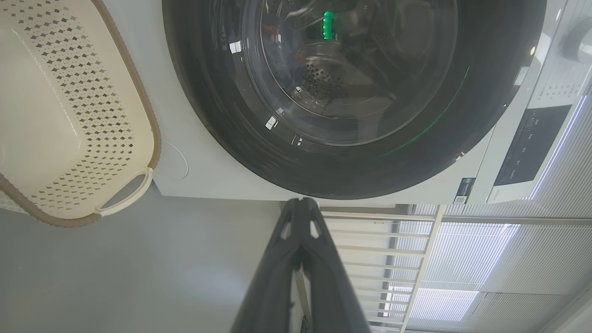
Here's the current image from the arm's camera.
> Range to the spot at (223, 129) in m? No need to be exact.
0.40 m.
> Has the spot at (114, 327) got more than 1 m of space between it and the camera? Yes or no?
No.
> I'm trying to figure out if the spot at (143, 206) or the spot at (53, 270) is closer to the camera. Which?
The spot at (53, 270).
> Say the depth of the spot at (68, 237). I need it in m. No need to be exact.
0.41 m.
